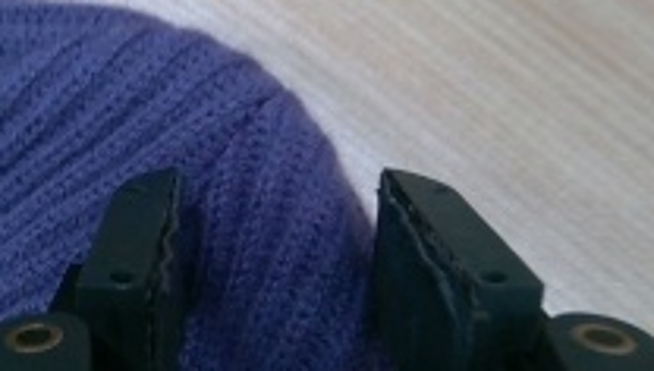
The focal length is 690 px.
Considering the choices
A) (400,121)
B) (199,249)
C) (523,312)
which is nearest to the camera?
(523,312)

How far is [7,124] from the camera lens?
10.4 centimetres

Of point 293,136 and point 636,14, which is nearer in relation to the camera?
point 293,136

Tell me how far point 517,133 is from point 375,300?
51 millimetres

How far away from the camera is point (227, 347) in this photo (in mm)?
95

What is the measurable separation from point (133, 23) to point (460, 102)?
63mm

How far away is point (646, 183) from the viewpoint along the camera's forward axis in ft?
0.441

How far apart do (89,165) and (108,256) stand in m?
0.035

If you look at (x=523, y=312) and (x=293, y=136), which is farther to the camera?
(x=293, y=136)

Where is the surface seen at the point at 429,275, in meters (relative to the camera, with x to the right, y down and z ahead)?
(0.011, 0.010, 0.082)

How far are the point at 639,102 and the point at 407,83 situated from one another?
0.043 m

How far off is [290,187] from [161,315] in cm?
3.3

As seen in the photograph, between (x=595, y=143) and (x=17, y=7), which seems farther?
(x=595, y=143)

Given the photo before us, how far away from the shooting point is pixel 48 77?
106mm

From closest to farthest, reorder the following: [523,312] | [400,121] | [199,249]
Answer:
[523,312] → [199,249] → [400,121]

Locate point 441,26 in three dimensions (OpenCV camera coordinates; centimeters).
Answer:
(2.1, -3.1, 13.6)

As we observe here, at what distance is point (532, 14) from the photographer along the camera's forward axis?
0.138 meters

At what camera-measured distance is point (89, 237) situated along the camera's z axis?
0.100 m

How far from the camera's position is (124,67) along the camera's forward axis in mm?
108

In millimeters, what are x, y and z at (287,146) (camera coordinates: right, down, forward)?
(-6, -6, 104)

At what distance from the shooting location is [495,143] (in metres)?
0.133

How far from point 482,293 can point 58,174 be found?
0.067 m

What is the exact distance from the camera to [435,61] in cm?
13.5
